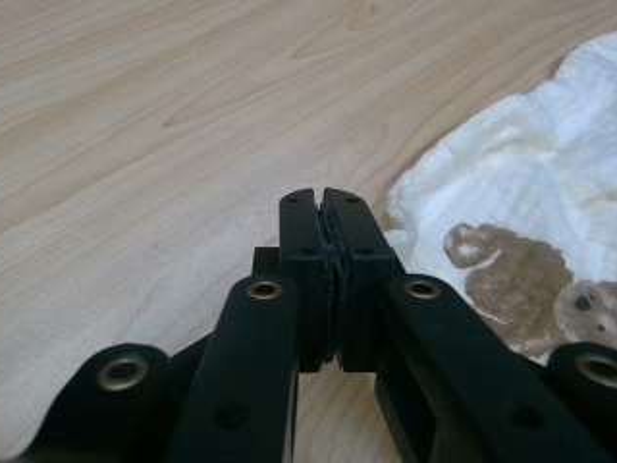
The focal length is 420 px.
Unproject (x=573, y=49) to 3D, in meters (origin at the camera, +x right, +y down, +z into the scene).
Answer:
(0.149, -0.103, 0.242)

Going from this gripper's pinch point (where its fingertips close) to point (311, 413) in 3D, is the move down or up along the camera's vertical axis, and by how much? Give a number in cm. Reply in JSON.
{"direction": "down", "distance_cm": 6.0}

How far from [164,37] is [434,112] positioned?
0.472 feet

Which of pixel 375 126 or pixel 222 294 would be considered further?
pixel 375 126

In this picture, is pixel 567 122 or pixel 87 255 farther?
pixel 567 122

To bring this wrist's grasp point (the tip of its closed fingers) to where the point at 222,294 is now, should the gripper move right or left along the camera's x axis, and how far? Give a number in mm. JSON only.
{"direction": "left", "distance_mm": 37}

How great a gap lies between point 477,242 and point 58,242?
0.556ft

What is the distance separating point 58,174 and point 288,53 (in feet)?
0.415

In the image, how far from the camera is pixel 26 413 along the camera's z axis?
0.433ft

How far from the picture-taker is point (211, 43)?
21.6cm

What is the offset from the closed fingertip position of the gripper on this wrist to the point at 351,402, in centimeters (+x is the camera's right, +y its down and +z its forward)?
(1.0, 5.7, 3.3)

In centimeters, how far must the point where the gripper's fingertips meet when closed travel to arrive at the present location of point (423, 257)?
7.4

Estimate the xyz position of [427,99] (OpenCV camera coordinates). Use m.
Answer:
(0.059, -0.066, 0.212)

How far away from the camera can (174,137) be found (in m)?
0.187

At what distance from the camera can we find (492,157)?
20.0 cm

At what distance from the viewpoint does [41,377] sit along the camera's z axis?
0.451 feet

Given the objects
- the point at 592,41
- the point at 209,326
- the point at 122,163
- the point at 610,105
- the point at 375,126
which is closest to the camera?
the point at 209,326

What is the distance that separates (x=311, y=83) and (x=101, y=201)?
11.4 centimetres

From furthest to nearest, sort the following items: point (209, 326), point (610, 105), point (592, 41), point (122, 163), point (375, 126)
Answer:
1. point (592, 41)
2. point (610, 105)
3. point (375, 126)
4. point (122, 163)
5. point (209, 326)

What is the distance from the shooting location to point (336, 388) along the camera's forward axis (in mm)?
146

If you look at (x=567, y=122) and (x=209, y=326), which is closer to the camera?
(x=209, y=326)

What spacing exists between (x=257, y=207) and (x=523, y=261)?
4.42 inches

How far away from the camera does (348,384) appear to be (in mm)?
147

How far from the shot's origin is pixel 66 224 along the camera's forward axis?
0.535 feet

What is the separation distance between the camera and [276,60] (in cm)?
21.5

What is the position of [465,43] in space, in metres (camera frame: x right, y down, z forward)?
(0.087, -0.104, 0.235)

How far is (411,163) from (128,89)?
139 mm
